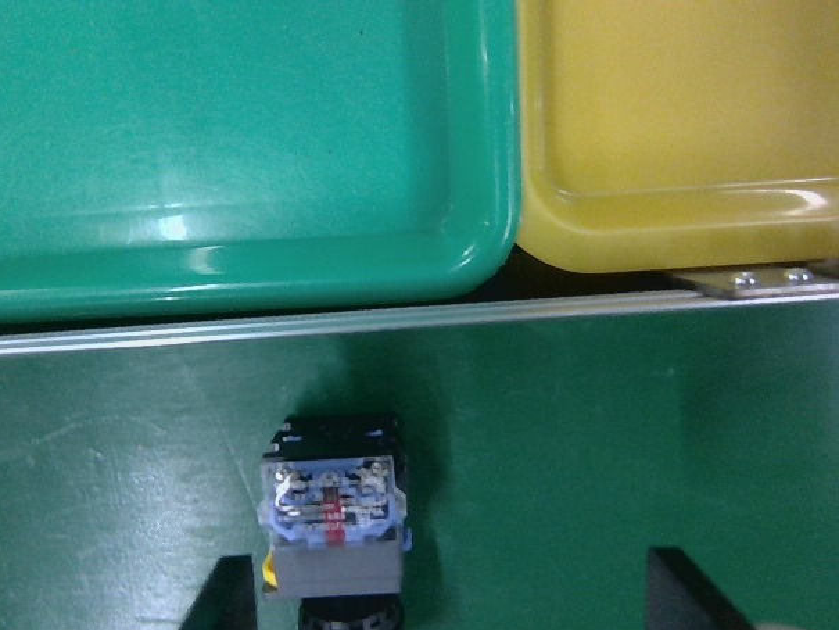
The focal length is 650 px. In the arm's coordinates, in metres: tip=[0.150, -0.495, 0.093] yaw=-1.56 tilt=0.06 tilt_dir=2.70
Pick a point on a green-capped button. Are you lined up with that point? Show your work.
Green-capped button: pixel (336, 516)
Spot straight below the gripper: (438, 478)
Error right in the image ≈ -0.031 m
Error up in the image ≈ -0.002 m
Image right, in the arm's axes = (cos(yaw), sin(yaw)) = (cos(-1.56), sin(-1.56)) = (0.011, -1.000)
Image up, in the arm's axes = (-sin(yaw), cos(yaw)) = (1.000, 0.011)
Move = error right * image right + error up * image up = -0.031 * (0.011, -1.000) + (-0.002) * (1.000, 0.011) = (-0.002, 0.031) m
Target = tip + move = (0.150, -0.495) + (-0.002, 0.031) = (0.148, -0.464) m
Length of the move = sqrt((-0.002)^2 + 0.031^2) = 0.031 m
Lined up (within 0.02 m)? 0.031 >= 0.02, so no
